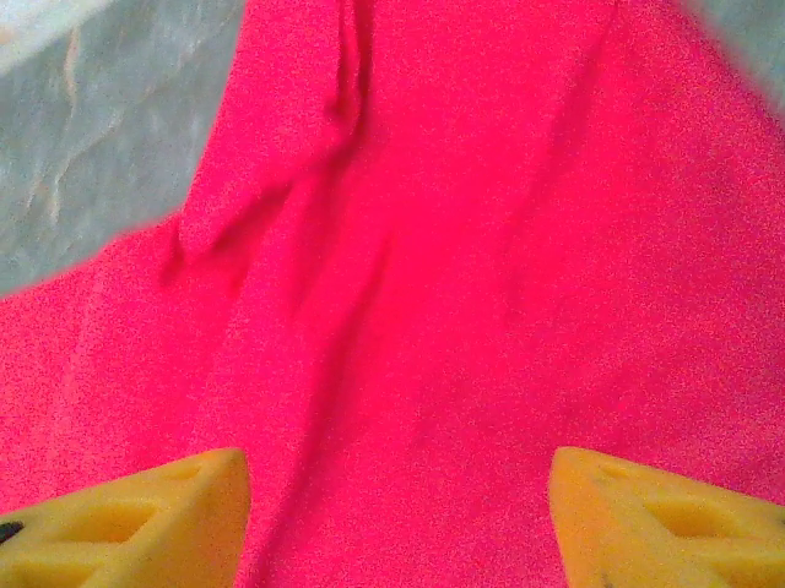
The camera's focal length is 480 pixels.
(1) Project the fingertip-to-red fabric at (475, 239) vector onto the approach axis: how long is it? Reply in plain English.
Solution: Something like 3.9 inches.
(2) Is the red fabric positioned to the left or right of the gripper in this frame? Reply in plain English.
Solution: From what I can see, right.
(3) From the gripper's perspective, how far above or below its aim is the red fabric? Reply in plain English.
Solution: Moving 0.4 inches up aligns it.
